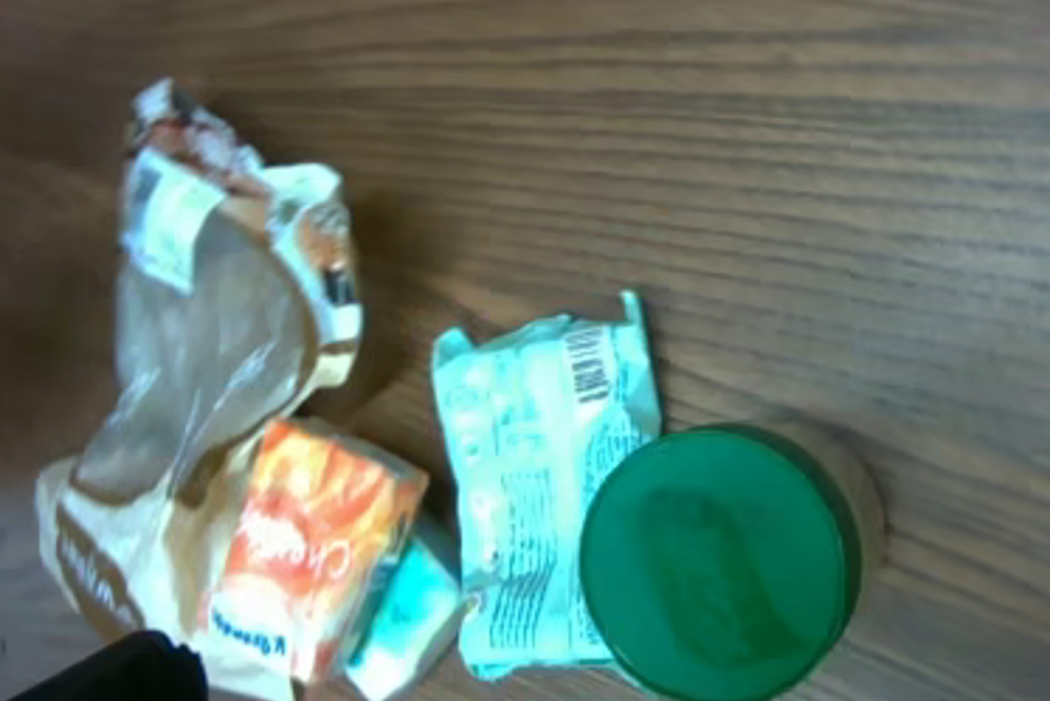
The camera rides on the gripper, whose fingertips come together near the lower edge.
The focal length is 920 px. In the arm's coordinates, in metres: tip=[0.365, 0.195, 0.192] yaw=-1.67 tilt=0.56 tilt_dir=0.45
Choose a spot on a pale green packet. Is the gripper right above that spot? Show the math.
Pale green packet: pixel (547, 395)
Going straight down, the gripper lands at: (824, 527)
Error right in the picture ≈ -0.099 m
Error up in the picture ≈ 0.028 m
Picture right, in the arm's axes = (cos(yaw), sin(yaw)) = (cos(-1.67), sin(-1.67)) = (-0.099, -0.995)
Picture up, in the arm's axes = (-sin(yaw), cos(yaw)) = (0.995, -0.099)
Move = error right × picture right + error up × picture up = -0.099 × (-0.099, -0.995) + 0.028 × (0.995, -0.099) = (0.038, 0.096) m
Target = tip + move = (0.365, 0.195) + (0.038, 0.096) = (0.403, 0.291) m
Distance to move = √(0.038² + 0.096²) = 0.103 m
Lined up (within 0.02 m)? 0.103 ≥ 0.02, so no
